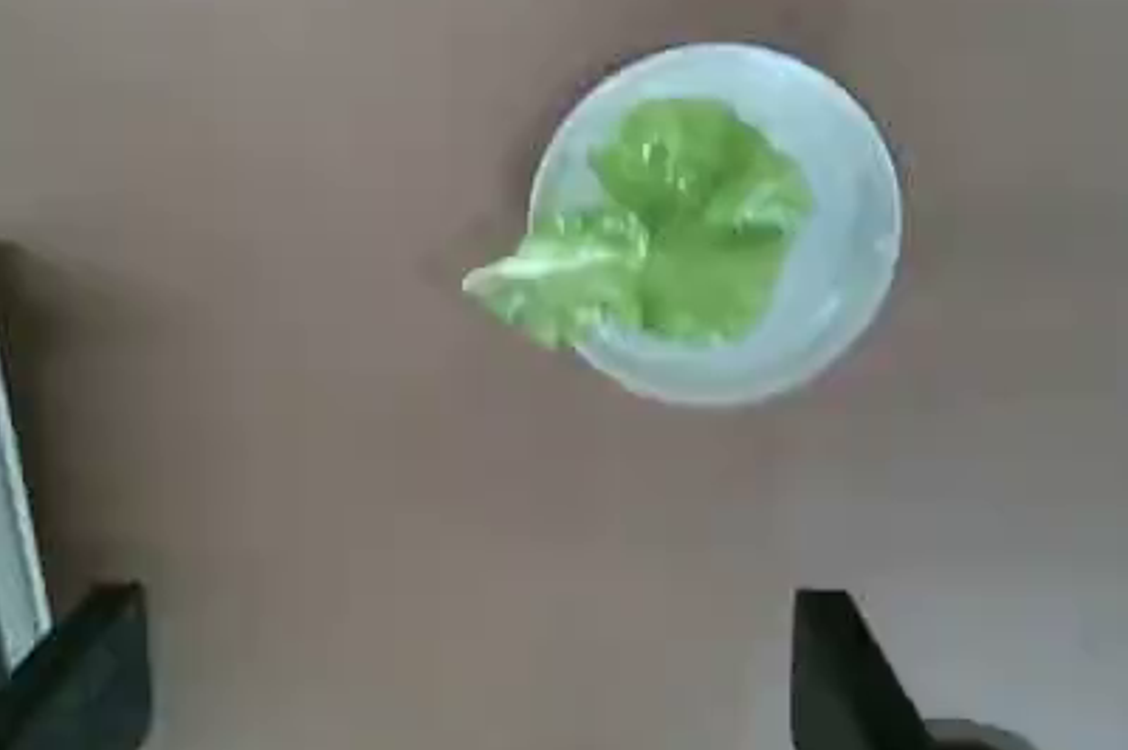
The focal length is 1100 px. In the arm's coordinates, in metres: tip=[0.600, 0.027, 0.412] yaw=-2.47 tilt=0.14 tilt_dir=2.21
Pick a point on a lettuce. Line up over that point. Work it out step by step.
Lettuce: pixel (675, 229)
Where the gripper would land: (535, 134)
Offset right in the image ≈ 0.070 m
Offset up in the image ≈ -0.045 m
Image right, in the arm's axes = (cos(yaw), sin(yaw)) = (cos(-2.47), sin(-2.47)) = (-0.783, -0.622)
Image up, in the arm's axes = (-sin(yaw), cos(yaw)) = (0.622, -0.783)
Move = offset right · image right + offset up · image up = 0.070 · (-0.783, -0.622) + (-0.045) · (0.622, -0.783) = (-0.083, -0.008) m
Target = tip + move = (0.600, 0.027) + (-0.083, -0.008) = (0.517, 0.019) m
Distance to move = √((-0.083)² + (-0.008)²) = 0.083 m
Already lined up (within 0.02 m)? 0.083 ≥ 0.02, so no
